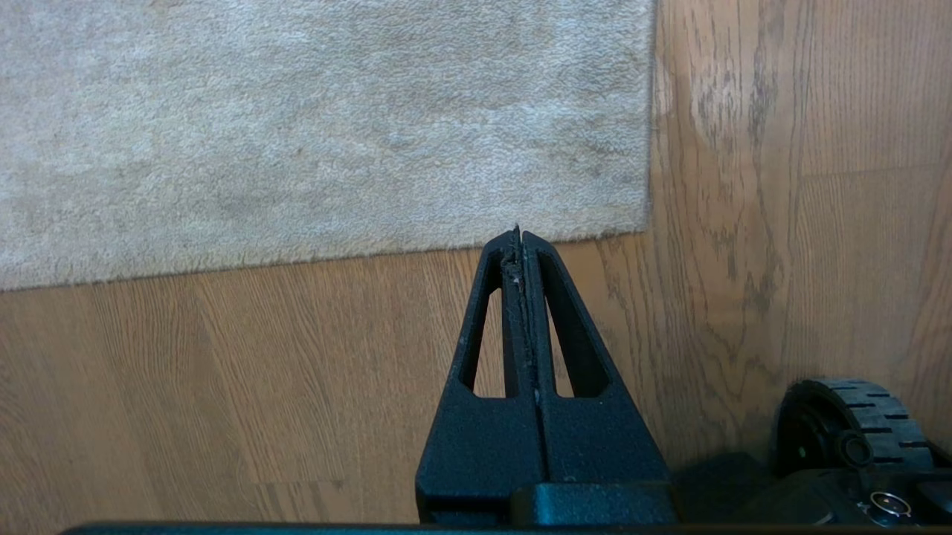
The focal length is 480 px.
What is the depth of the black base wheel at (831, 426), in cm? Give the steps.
Physical span ≈ 13.6 cm
Edge pixels: (773, 429), (915, 422)
Apparent span = √((915 - 773)² + (429 - 422)²) = 142 px
Depth = focal length · physical span / apparent span = 480 · 13.6 / 142 = 46.0 cm
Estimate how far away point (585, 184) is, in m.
0.466
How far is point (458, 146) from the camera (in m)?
0.468
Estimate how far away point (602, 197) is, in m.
0.469
